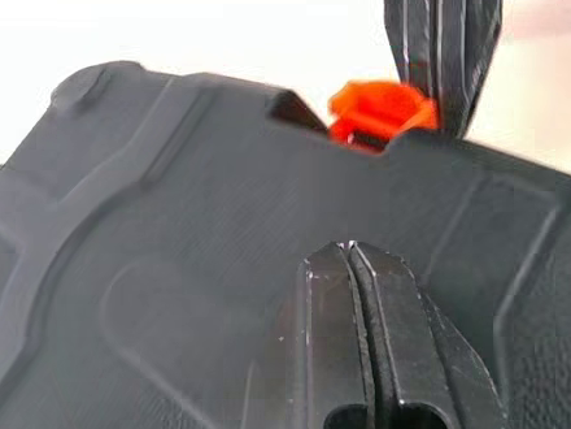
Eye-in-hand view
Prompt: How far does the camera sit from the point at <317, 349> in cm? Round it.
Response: Approx. 6 cm

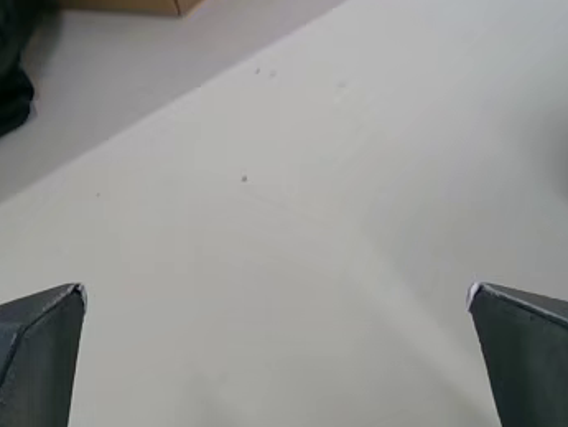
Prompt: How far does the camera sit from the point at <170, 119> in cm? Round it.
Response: Approx. 32 cm

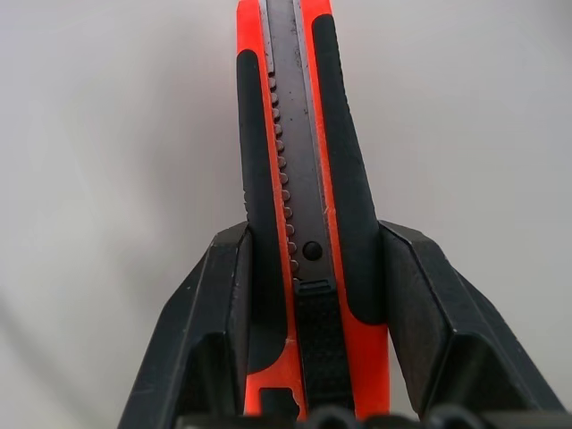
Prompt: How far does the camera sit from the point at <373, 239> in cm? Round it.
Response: Approx. 9 cm

